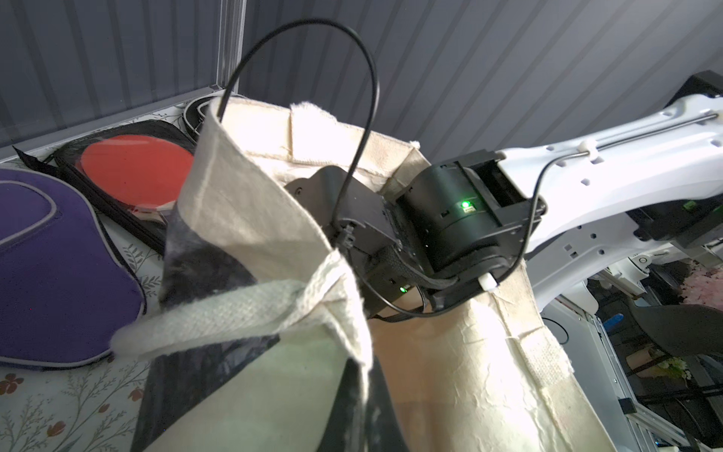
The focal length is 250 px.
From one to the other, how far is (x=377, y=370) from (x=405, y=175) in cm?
18.0

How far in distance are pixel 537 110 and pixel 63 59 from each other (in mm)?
817

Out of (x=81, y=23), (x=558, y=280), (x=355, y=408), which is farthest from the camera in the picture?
(x=81, y=23)

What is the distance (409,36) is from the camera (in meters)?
0.52

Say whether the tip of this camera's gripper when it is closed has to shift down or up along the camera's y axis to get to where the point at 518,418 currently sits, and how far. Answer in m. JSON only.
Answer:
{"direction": "down", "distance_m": 0.074}

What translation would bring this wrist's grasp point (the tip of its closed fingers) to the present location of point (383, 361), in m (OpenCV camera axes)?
(0.020, 0.065, 0.136)

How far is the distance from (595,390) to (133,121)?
1124mm

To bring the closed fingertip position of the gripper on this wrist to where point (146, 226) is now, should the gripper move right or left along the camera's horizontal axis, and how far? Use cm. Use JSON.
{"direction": "left", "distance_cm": 29.1}

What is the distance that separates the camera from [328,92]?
633mm

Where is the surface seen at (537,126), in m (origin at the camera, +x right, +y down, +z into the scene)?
(0.379, -0.199, 0.543)

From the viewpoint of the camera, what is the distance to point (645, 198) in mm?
196

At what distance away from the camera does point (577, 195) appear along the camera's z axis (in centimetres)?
17.7

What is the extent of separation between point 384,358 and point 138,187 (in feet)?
1.33

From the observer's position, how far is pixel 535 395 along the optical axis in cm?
18.1

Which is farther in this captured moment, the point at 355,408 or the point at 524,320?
the point at 524,320

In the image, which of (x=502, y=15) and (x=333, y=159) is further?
(x=502, y=15)

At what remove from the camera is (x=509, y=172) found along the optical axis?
187mm

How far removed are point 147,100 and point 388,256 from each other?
630 mm

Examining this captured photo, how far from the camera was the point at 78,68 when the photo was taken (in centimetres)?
38.9

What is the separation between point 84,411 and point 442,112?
0.70 m

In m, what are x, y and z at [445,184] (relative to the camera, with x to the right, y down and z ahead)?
(0.060, -0.027, 0.182)

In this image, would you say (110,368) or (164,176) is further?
(164,176)

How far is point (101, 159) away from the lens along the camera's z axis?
0.36 metres

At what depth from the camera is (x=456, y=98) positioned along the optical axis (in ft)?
1.83

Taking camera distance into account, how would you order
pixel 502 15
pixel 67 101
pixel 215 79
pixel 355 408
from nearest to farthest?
pixel 355 408, pixel 67 101, pixel 502 15, pixel 215 79

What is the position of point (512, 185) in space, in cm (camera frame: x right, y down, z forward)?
(10.8, -2.7, 18.1)

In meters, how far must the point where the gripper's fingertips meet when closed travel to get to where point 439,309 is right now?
0.11
